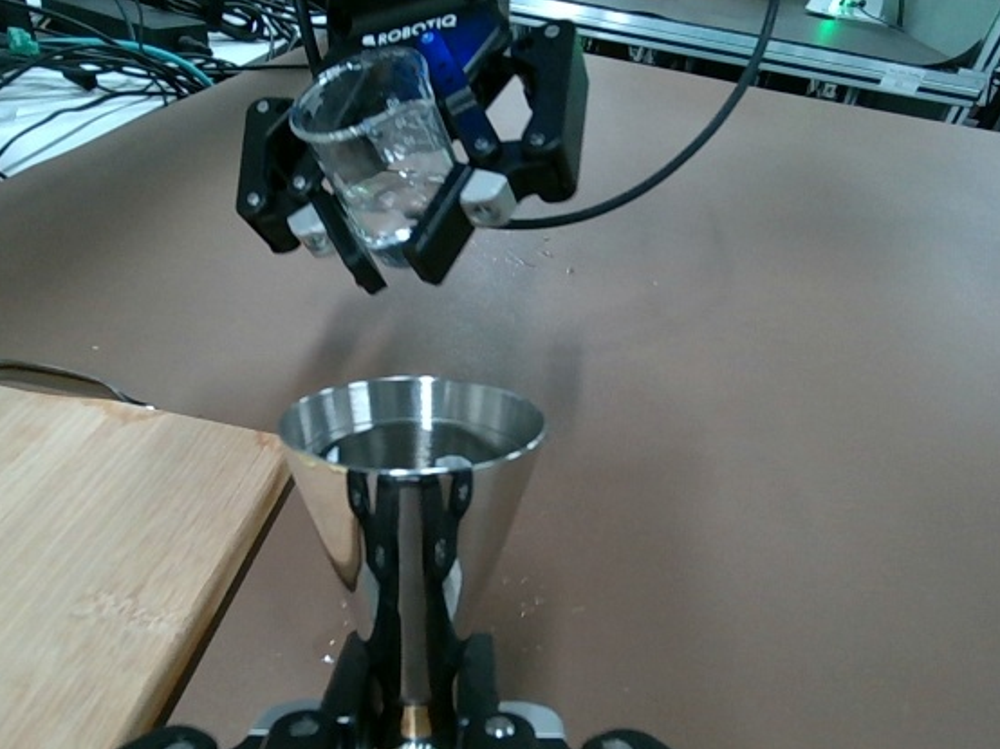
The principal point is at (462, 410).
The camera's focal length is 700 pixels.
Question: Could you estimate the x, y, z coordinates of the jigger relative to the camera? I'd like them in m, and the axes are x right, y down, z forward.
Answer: [-0.021, 0.008, 0.138]

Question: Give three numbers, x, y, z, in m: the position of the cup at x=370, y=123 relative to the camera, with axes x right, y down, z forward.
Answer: [-0.029, -0.090, 0.219]

